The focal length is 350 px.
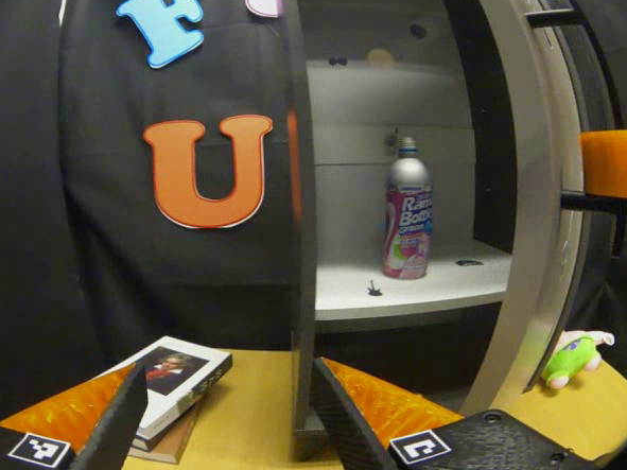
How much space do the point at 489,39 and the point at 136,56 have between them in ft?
2.61

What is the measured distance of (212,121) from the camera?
27.08 inches

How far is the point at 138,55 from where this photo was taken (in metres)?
0.65

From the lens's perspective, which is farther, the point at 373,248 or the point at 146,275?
the point at 146,275

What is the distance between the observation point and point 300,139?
0.29m

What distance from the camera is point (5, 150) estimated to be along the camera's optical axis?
0.51 m

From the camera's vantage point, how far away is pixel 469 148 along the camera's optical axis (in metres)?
0.58

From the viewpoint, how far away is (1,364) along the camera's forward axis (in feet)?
1.62

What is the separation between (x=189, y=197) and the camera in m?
0.71

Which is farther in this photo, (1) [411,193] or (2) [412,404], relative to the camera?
(1) [411,193]

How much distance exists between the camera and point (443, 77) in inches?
21.46

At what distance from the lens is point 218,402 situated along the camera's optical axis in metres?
0.54

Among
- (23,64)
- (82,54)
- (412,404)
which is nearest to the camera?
(412,404)

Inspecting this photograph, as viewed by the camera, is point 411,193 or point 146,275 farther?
point 146,275

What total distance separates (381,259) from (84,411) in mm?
476

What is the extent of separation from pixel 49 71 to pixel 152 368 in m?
0.87

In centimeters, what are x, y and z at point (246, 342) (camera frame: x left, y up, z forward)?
(15.1, -29.6, 77.3)

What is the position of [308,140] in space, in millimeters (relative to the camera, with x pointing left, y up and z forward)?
(2, 93, 286)

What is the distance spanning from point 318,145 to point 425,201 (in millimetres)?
222

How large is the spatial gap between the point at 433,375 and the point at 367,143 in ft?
1.44

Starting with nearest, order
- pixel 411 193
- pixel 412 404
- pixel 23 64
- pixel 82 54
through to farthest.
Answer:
pixel 412 404 < pixel 411 193 < pixel 23 64 < pixel 82 54

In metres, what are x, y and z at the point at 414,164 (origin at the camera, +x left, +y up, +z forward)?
(-0.130, 0.096, 0.407)

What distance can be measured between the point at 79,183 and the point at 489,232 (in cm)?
92.4
